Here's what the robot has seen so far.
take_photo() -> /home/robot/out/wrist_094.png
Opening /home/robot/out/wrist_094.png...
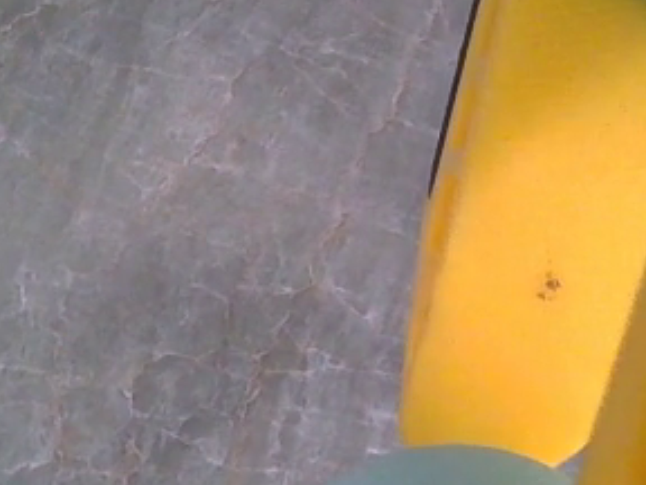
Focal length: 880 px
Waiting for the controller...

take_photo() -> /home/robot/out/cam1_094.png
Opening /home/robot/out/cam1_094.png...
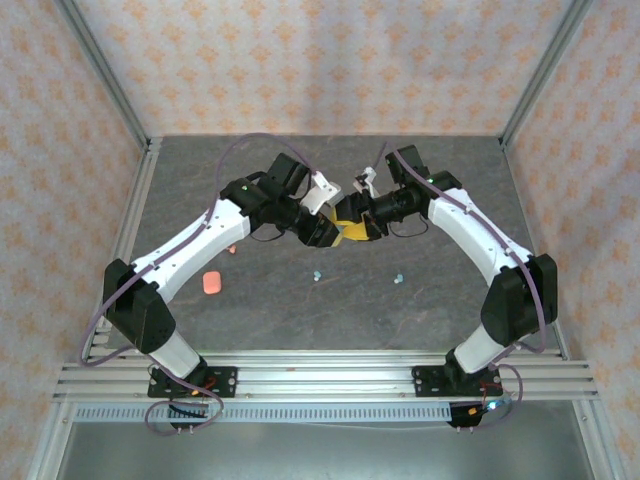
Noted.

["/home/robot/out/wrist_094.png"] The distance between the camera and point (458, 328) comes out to 0.100 m.
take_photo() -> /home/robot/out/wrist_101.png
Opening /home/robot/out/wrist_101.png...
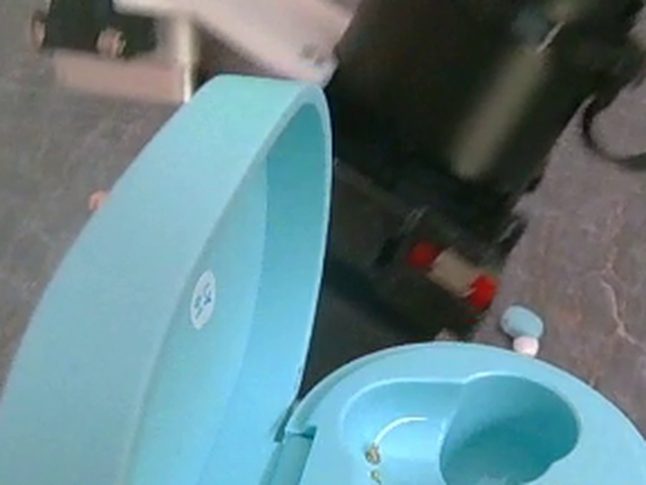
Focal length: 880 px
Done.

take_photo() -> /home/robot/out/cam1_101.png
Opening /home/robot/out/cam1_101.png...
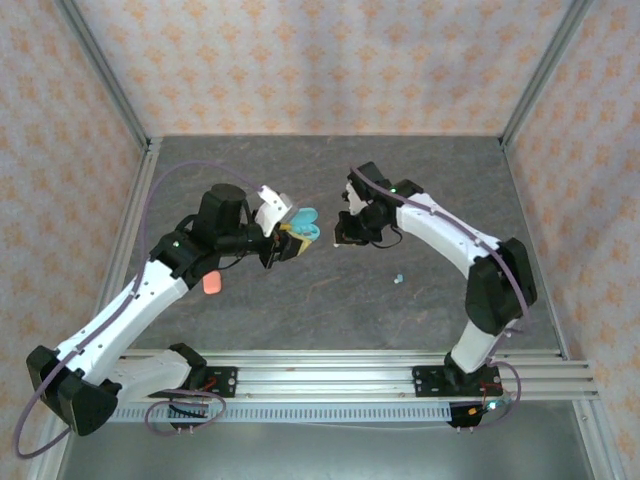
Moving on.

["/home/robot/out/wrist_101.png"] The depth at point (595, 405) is 0.094 m.
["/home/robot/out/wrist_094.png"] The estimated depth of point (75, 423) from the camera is 0.283 m.
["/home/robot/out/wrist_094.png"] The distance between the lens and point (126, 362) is 0.292 m.
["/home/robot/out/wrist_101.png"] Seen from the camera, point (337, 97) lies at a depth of 0.202 m.
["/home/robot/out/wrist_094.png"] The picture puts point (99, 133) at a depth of 0.310 m.
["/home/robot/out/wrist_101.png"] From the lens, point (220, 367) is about 0.091 m away.
